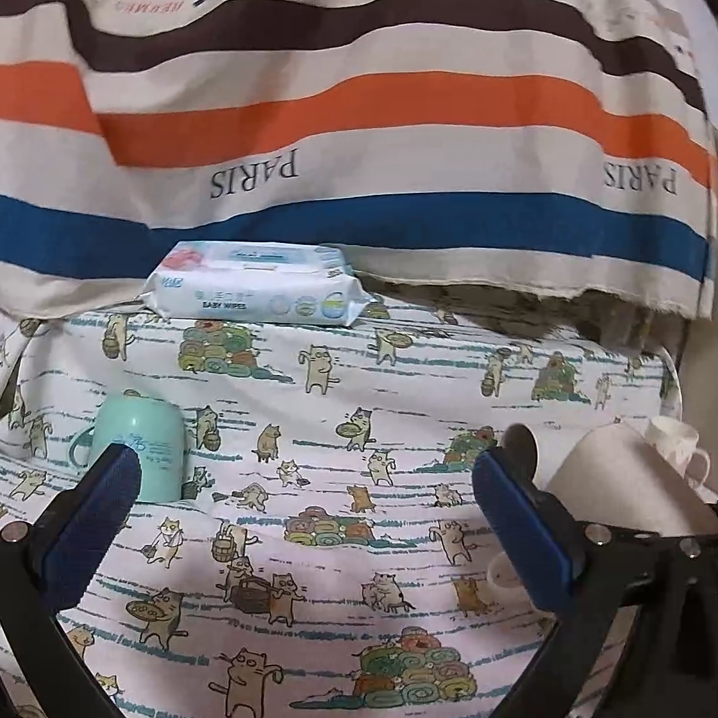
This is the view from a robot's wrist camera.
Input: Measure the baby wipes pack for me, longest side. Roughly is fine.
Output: Approx. 0.20 m.
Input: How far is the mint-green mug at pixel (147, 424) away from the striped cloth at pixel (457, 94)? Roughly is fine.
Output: Approx. 0.46 m.
